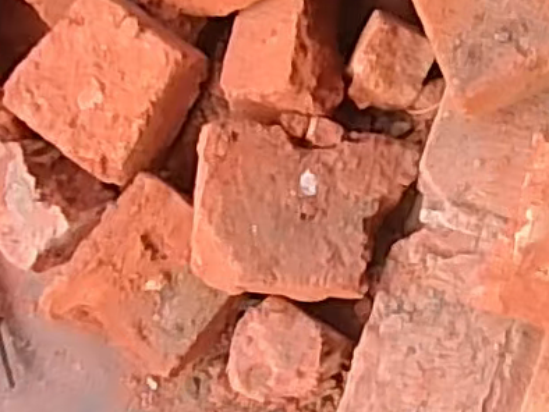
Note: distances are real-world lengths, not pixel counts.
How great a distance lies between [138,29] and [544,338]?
318 mm

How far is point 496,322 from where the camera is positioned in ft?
1.655

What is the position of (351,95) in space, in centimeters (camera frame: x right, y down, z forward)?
(5.0, -7.1, 55.1)

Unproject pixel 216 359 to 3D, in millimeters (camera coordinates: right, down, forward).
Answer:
(-39, 106, 596)

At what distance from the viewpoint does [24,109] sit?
597 mm

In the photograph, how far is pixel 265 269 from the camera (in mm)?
509

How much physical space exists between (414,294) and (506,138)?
113 millimetres

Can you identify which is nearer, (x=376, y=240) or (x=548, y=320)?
(x=548, y=320)

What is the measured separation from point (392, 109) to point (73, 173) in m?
0.225

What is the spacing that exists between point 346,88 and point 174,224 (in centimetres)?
14.2

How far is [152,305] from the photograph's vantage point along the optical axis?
1.845 ft

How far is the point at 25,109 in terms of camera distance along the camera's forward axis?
59.7cm

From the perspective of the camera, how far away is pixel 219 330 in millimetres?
592

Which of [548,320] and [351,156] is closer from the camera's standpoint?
[548,320]

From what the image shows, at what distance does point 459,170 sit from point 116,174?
0.227 meters

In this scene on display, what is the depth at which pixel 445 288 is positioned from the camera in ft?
1.691

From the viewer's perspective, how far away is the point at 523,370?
1.634ft

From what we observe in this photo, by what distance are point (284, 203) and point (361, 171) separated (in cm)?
5.3

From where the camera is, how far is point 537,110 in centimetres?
51.5

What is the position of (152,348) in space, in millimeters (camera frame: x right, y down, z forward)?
(-76, 92, 561)
